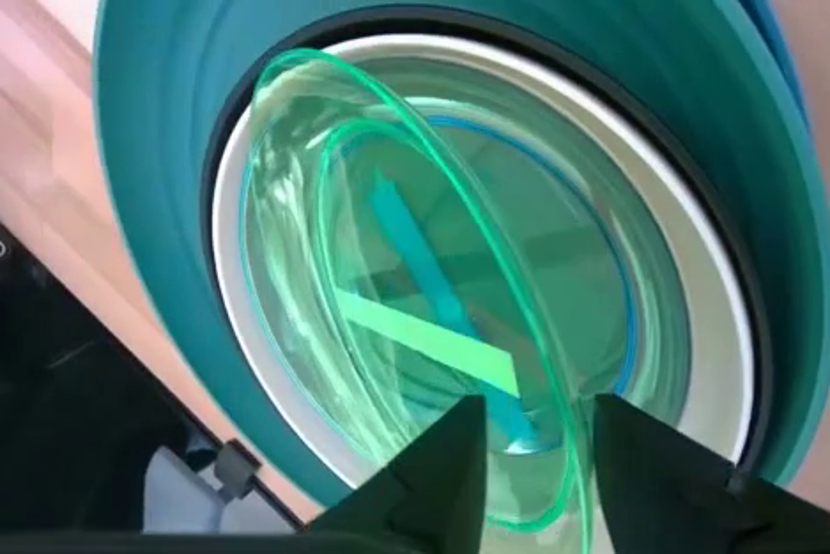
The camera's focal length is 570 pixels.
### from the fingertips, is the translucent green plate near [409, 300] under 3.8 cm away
nope

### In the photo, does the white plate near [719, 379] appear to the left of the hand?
nope

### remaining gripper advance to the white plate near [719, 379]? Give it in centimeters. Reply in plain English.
That'd be 2.5 cm.

